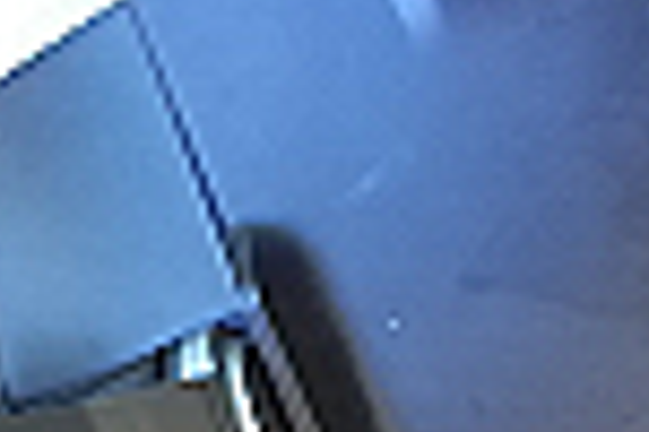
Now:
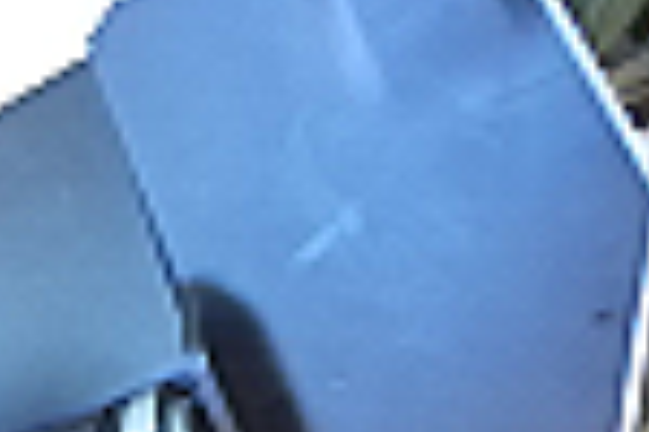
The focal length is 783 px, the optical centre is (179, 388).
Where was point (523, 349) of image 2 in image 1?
[588, 282]
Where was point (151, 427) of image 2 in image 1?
[206, 365]
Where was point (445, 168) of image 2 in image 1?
[504, 96]
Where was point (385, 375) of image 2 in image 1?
[442, 312]
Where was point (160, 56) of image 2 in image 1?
out of view
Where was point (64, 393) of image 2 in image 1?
[111, 341]
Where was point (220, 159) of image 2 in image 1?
[266, 96]
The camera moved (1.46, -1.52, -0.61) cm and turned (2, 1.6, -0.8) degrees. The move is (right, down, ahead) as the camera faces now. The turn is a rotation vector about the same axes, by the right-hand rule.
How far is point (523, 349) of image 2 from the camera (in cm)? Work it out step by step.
In image 1: (588, 282)
Lens distortion: small
Corrected for the turn = (588, 282) rotated by (-2, -1.6, 0.8) degrees = (560, 316)
Shift in x = 560 − 523 = 37 px
Pixels from centre = 560 − 179 = 381 px
Depth = (focal length × move right − pixels from centre × move ahead) ÷ shift = (783 × 1.46 − 381 × (-0.61)) ÷ 37 = (1143.18 − (-232.41)) ÷ 37 = 1375.59 ÷ 37 = 37.2 cm
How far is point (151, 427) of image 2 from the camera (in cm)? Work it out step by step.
In image 1: (206, 365)
Lens distortion: small
Corrected for the turn = (206, 365) rotated by (-2, -1.6, 0.8) degrees = (184, 393)
Shift in y = 393 − 427 = -34 px
Pixels from centre = 393 − 388 = 5 px
Depth = (focal length × move down − pixels from centre × move ahead) ÷ shift = (783 × (-1.52) − 5 × (-0.61)) ÷ (-34) = (-1190.16 − (-3.05)) ÷ (-34) = -1187.11 ÷ (-34) = 34.9 cm
